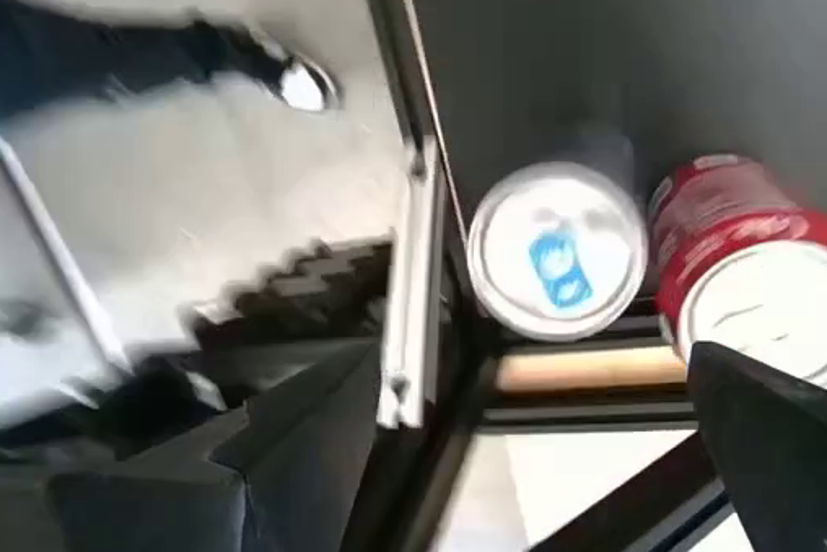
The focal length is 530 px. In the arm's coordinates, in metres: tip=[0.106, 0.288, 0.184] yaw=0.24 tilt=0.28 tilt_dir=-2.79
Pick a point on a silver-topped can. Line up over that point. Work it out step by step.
Silver-topped can: pixel (559, 246)
Going straight down, the gripper lands at: (580, 242)
Gap right in the picture ~ -0.008 m
Gap up in the picture ~ -0.002 m
Picture right, in the arm's axes = (cos(yaw), sin(yaw)) = (cos(0.24), sin(0.24)) = (0.971, 0.238)
Picture up, in the arm's axes = (-sin(yaw), cos(yaw)) = (-0.238, 0.971)
Move = gap right * picture right + gap up * picture up = -0.008 * (0.971, 0.238) + (-0.002) * (-0.238, 0.971) = (-0.007, -0.004) m
New position = tip + move = (0.106, 0.288) + (-0.007, -0.004) = (0.099, 0.284) m
Length of the move = sqrt((-0.007)**2 + (-0.004)**2) = 0.008 m
Already lined up (within 0.02 m)? 0.008 < 0.02, so yes
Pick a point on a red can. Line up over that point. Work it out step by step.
Red can: pixel (764, 272)
Going straight down, the gripper lands at: (580, 242)
Gap right in the picture ~ 0.056 m
Gap up in the picture ~ 0.000 m
Picture right, in the arm's axes = (cos(yaw), sin(yaw)) = (cos(0.24), sin(0.24)) = (0.971, 0.238)
Picture up, in the arm's axes = (-sin(yaw), cos(yaw)) = (-0.238, 0.971)
Move = gap right * picture right + gap up * picture up = 0.056 * (0.971, 0.238) + 0.000 * (-0.238, 0.971) = (0.054, 0.013) m
New position = tip + move = (0.106, 0.288) + (0.054, 0.013) = (0.160, 0.301) m
Length of the move = sqrt(0.054**2 + 0.013**2) = 0.056 m
Already lined up (within 0.02 m)? 0.056 >= 0.02, so no
